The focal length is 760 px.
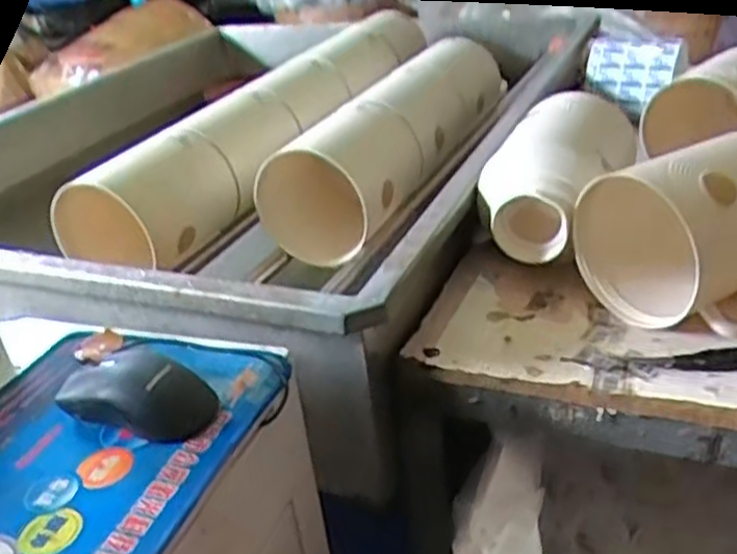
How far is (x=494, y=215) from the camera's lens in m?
0.763

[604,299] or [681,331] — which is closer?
[681,331]

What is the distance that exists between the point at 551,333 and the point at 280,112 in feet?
1.761

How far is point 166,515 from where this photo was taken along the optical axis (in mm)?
443

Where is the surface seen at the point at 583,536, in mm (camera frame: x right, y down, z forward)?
(239, 289, 848)

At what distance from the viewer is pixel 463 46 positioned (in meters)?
1.046

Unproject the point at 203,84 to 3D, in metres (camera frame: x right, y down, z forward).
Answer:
(-0.364, -0.424, 1.683)

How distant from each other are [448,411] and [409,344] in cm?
6.9

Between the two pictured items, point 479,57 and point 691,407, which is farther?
point 479,57

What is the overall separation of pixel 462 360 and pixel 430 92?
466mm

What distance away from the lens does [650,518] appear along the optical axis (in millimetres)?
843

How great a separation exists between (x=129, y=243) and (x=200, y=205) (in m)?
0.097

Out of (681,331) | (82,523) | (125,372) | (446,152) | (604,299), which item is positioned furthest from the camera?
(446,152)

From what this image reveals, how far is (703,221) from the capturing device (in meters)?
0.636

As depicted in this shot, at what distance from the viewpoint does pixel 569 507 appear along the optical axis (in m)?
0.867

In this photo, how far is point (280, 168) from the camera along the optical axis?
829mm

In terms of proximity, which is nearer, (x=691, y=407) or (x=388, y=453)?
(x=691, y=407)

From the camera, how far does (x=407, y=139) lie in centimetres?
90.0

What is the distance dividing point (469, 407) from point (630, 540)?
12.76 inches

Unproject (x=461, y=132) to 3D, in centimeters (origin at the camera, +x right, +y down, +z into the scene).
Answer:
(12.4, -19.2, 101.7)

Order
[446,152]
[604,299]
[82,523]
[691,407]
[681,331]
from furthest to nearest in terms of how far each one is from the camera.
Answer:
1. [446,152]
2. [604,299]
3. [681,331]
4. [691,407]
5. [82,523]

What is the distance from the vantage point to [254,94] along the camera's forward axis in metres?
1.012

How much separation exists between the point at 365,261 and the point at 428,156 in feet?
0.722
